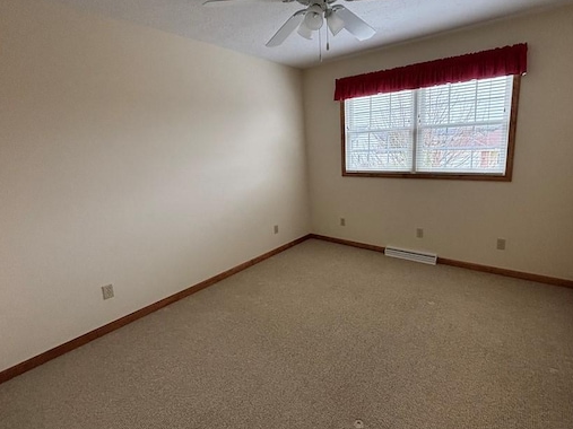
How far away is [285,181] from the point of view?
12.9 ft

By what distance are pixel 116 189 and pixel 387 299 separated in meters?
2.40

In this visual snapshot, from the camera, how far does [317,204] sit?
14.1ft

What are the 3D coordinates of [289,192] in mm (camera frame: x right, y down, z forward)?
(72, -307, 4018)

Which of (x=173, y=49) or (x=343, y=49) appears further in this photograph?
(x=343, y=49)

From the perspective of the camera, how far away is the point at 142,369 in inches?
81.2

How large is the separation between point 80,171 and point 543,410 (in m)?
3.14

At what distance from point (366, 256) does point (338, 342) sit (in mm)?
1669

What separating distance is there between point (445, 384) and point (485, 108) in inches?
94.9

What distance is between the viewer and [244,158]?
3.39 meters

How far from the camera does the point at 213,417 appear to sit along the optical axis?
165cm

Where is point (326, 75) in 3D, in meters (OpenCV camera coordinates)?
(0.52, -1.78, 3.69)

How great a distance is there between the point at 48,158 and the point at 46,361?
1.37 meters

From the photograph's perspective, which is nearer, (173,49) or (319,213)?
(173,49)

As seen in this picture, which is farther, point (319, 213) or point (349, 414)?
point (319, 213)

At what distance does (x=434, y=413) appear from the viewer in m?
1.50

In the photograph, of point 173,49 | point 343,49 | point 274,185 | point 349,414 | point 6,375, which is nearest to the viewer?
point 349,414

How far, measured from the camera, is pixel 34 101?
203 cm

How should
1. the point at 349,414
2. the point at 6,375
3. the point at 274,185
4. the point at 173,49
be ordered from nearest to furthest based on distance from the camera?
the point at 349,414, the point at 6,375, the point at 173,49, the point at 274,185

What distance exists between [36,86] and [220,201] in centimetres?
164

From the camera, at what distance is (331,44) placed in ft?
9.63

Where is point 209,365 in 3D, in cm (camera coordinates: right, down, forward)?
(-48, 96, 204)

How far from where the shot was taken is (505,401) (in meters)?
1.51
